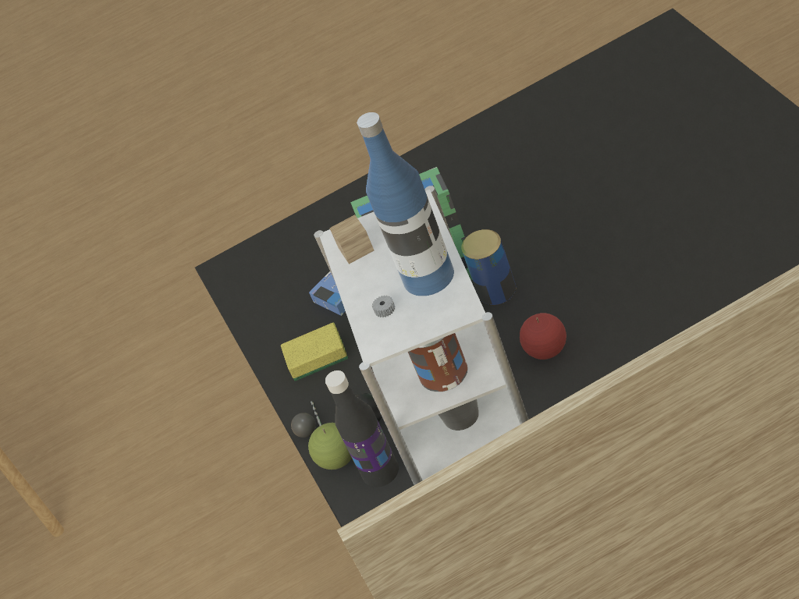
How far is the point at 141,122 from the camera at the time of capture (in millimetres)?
4200

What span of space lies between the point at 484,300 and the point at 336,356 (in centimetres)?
26.5

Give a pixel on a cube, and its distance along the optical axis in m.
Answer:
[352, 239], 2.131 m

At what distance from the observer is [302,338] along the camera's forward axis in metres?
2.461

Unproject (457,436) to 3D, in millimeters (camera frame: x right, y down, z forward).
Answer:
(90, 213, 2259)

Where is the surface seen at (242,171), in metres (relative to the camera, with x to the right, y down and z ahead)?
(-0.424, -0.346, 3.913)

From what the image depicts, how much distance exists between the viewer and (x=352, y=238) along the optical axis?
6.987 ft

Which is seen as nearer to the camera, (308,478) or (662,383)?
(662,383)

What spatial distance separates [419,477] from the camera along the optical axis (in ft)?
7.183

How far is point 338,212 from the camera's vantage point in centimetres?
270.6

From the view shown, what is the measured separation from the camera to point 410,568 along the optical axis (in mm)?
1811

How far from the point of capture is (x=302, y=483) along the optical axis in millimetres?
3121

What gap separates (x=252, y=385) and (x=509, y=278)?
111.2 cm

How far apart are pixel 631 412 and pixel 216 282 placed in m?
1.072

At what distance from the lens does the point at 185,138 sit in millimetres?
4086

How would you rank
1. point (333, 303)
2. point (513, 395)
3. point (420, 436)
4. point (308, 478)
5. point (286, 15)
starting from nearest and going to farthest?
point (513, 395), point (420, 436), point (333, 303), point (308, 478), point (286, 15)

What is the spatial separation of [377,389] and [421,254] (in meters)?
0.200

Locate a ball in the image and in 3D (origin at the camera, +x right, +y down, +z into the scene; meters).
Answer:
(303, 425), at (-0.154, 0.202, 2.326)

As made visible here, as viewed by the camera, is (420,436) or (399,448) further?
(420,436)
